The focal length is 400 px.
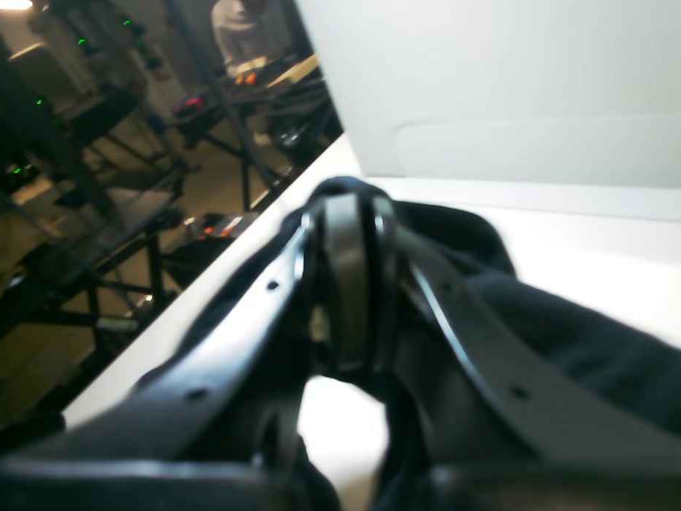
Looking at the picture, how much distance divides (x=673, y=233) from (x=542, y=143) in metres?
0.192

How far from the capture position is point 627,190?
49.9 cm

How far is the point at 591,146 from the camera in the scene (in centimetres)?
49.8

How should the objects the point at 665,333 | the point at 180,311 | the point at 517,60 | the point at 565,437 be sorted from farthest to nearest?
1. the point at 180,311
2. the point at 517,60
3. the point at 665,333
4. the point at 565,437

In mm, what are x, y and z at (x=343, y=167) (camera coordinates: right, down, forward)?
(8, -176, 810)

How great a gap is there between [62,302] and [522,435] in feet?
2.878

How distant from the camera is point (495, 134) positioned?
22.20 inches

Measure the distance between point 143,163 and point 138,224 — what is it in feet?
9.045

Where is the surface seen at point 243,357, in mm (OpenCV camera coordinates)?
(-16, 17, 67)

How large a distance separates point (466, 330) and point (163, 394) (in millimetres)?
48

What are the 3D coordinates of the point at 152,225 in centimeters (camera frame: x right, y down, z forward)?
(-37.3, -6.0, 82.8)

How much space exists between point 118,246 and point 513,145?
70.1cm

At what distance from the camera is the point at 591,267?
17.18 inches

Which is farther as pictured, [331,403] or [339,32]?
[339,32]

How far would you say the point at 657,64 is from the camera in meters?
0.407

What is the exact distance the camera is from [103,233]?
0.815 meters

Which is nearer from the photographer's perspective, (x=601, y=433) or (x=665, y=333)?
(x=601, y=433)

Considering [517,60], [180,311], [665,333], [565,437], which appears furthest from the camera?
[180,311]

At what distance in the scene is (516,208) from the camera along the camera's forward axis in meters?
0.549

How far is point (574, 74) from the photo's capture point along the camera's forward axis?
459 millimetres

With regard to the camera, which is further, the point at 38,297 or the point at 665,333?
the point at 38,297

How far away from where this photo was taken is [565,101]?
0.483 meters

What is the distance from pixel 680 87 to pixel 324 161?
60.0cm
